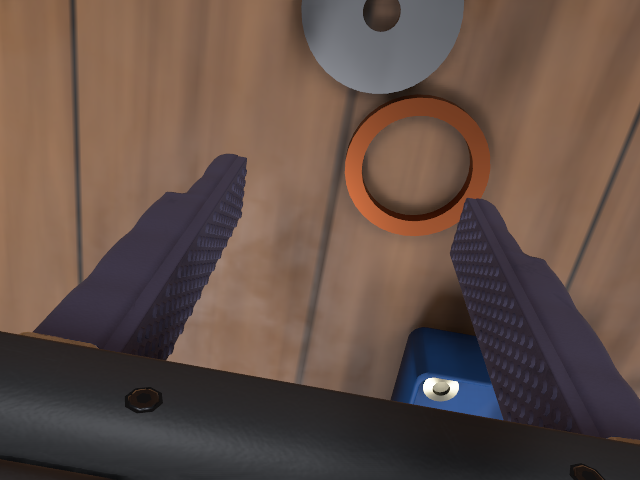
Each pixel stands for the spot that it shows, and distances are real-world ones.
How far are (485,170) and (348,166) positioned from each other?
64 mm

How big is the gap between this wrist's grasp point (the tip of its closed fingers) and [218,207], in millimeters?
61

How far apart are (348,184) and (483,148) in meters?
0.064

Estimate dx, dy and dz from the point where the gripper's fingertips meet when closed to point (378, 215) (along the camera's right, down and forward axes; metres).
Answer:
(0.017, 0.000, 0.064)

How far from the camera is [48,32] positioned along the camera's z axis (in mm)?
253

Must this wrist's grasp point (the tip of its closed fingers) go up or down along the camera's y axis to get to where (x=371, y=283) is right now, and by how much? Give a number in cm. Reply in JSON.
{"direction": "down", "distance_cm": 3.6}

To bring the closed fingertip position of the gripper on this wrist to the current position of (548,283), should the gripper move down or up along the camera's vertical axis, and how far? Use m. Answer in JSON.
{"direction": "down", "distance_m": 0.024}

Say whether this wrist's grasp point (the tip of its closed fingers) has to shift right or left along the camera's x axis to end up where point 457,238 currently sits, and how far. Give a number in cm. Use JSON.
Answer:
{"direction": "right", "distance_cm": 3.9}

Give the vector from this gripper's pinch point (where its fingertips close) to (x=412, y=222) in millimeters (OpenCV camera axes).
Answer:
(34, 4, 65)

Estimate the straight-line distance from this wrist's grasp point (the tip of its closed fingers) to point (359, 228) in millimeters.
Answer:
77

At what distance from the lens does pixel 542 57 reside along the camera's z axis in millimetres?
244

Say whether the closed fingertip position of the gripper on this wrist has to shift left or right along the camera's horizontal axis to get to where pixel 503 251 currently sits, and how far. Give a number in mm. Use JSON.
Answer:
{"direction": "right", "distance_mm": 42}

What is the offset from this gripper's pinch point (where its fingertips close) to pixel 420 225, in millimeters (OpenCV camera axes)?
(38, 5, 65)

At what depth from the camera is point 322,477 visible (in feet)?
0.213

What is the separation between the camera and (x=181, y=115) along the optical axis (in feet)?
0.870

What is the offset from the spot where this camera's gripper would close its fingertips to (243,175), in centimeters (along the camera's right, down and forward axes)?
(-3.9, -1.1, -0.8)

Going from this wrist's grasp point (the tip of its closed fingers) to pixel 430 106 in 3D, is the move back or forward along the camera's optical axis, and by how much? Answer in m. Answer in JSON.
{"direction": "forward", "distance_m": 0.040}

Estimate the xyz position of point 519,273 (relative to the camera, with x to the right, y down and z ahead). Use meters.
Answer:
(0.054, 0.009, 0.149)

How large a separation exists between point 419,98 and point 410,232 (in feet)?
0.215

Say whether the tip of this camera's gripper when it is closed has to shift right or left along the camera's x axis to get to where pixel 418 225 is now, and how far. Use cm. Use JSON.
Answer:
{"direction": "right", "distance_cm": 3.7}
